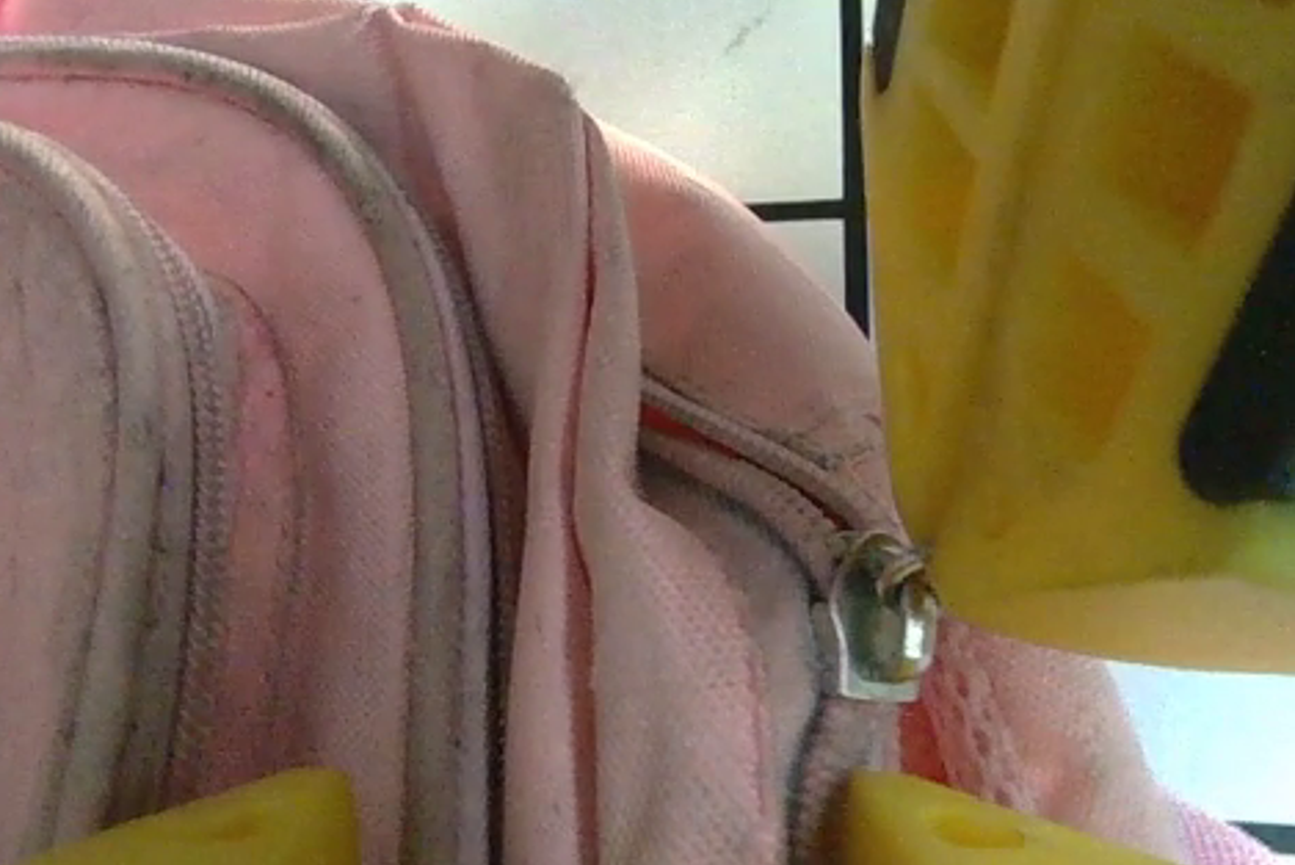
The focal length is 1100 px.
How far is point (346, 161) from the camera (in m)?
0.123
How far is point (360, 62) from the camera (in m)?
0.137
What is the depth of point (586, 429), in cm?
10.3
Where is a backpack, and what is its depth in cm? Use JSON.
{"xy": [225, 393], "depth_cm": 11.3}
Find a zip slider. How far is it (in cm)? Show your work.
Location: (879, 595)
Edge pixels: (883, 534), (883, 700)
Size in pixels = 700 - 534 = 166 px
Real size: about 1.5 cm
Distance from the camera = focal length * real size / size in pixels = 1100 * 1.5 / 166 = 9.9 cm
